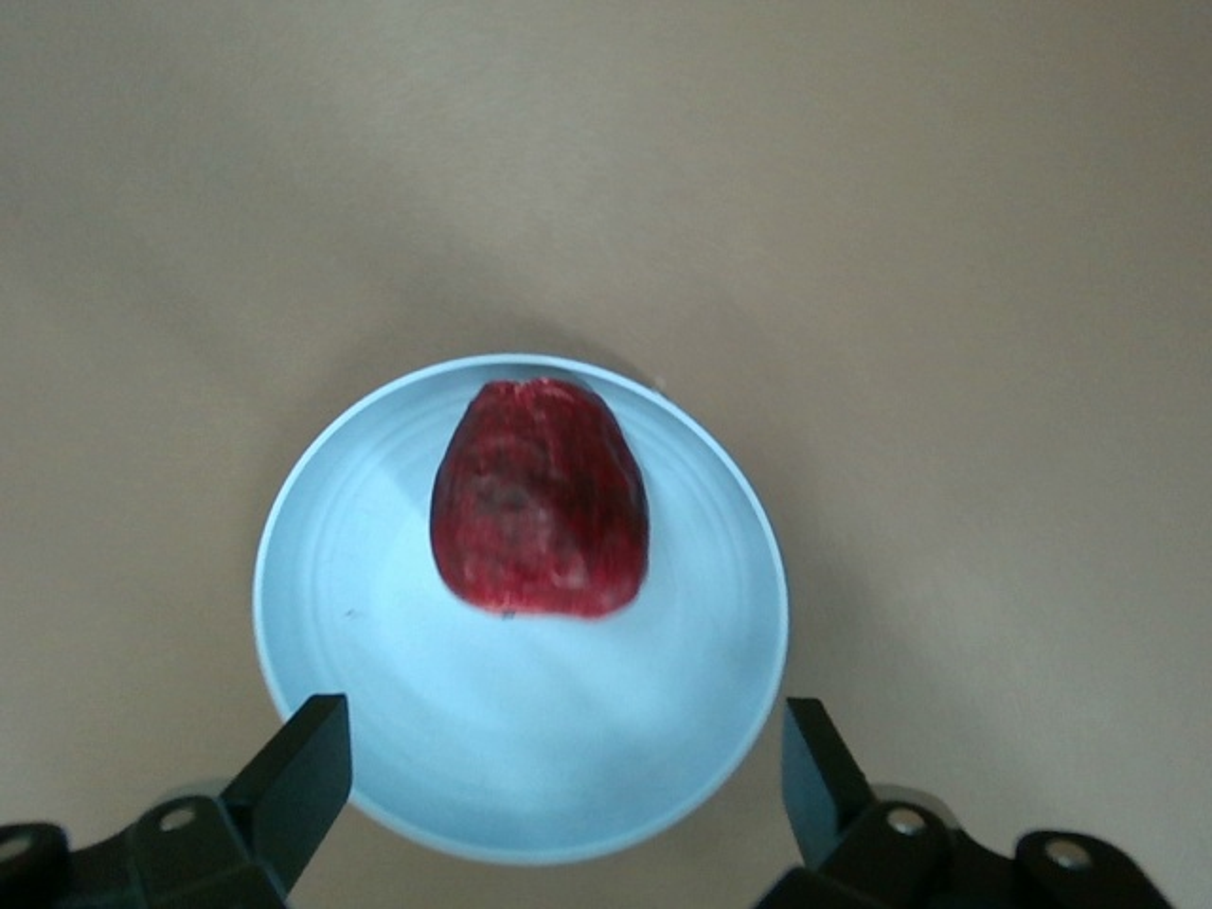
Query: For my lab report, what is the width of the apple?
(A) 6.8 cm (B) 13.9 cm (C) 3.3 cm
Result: A
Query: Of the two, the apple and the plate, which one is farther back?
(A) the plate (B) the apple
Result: A
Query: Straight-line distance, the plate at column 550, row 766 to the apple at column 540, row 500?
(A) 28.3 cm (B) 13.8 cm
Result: B
